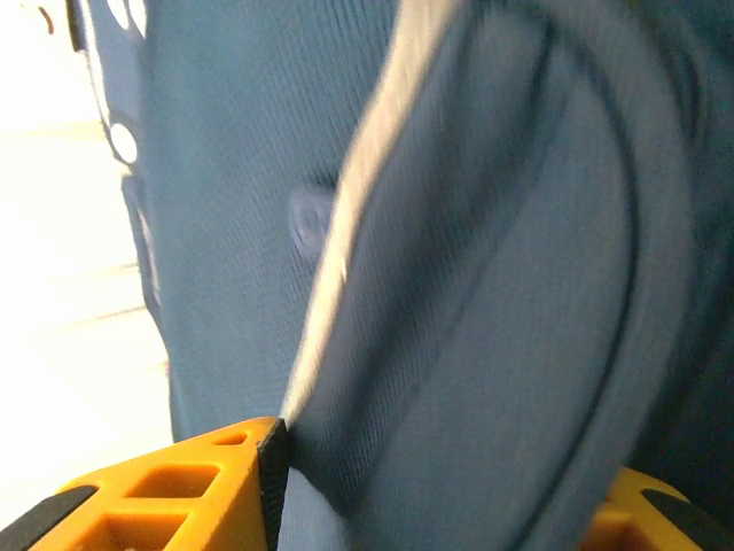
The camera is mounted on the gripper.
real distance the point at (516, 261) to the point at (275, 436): 53 millimetres
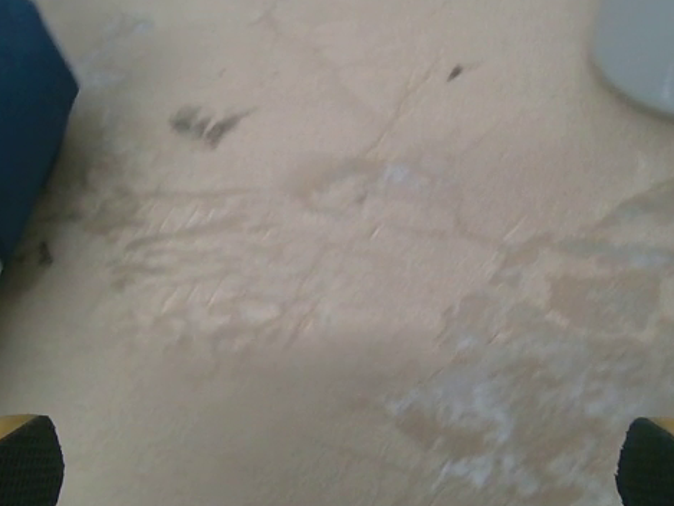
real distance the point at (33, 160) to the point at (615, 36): 196 millimetres
